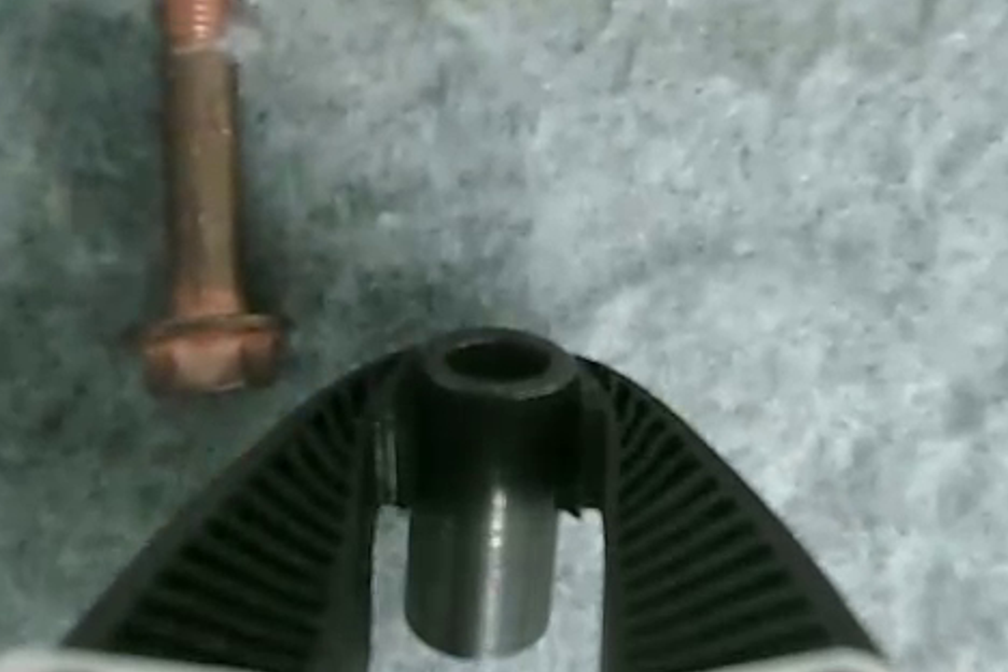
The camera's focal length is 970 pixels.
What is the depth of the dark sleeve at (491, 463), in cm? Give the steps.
Actual span ≈ 3.6 cm
Edges: (491, 330), (491, 655)
Span in pixels = 655 - 330 = 325 px
Depth = focal length * actual span / span in pixels = 970 * 3.6 / 325 = 10.7 cm
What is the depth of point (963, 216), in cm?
13.5
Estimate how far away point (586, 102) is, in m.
0.137
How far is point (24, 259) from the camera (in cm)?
13.3
